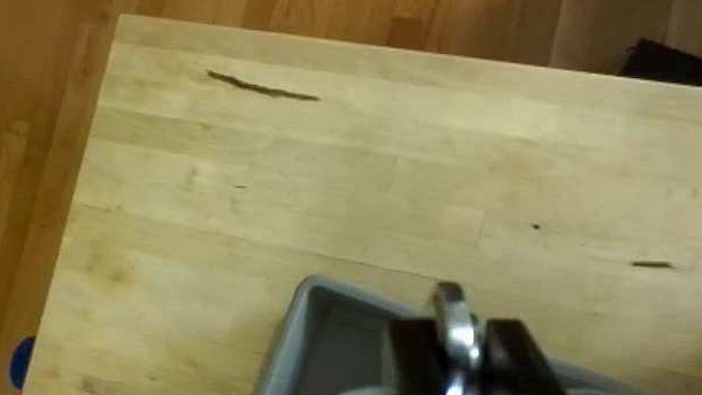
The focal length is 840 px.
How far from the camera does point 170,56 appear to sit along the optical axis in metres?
0.58

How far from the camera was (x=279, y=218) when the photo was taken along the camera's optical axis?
0.54 m

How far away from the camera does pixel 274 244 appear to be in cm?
53.6

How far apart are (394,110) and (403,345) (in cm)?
39.3

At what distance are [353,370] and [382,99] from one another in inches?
6.72

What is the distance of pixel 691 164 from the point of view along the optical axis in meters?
0.49

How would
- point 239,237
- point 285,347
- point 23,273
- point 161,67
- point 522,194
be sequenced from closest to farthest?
point 285,347
point 522,194
point 239,237
point 161,67
point 23,273

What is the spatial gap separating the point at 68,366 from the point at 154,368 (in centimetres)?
6.4

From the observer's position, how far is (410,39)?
152.3 centimetres

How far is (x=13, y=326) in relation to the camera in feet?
5.09

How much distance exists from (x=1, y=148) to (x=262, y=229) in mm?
1283

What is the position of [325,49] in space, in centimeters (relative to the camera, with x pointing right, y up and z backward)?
(-1.7, 9.4, -55.8)

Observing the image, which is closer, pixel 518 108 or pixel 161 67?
pixel 518 108

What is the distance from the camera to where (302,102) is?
1.815 feet

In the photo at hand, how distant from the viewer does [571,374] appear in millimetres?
438

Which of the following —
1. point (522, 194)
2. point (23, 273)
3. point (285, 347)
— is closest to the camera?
point (285, 347)

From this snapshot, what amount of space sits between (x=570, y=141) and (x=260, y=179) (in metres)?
0.19

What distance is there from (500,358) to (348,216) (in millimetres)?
381

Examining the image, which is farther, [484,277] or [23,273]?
[23,273]

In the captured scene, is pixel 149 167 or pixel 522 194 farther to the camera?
pixel 149 167

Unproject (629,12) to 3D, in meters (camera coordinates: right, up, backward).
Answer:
(0.450, 0.298, -1.450)

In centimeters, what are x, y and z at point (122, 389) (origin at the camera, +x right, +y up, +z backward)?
(-15.0, -12.6, -53.6)

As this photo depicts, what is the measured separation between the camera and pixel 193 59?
1.900 feet
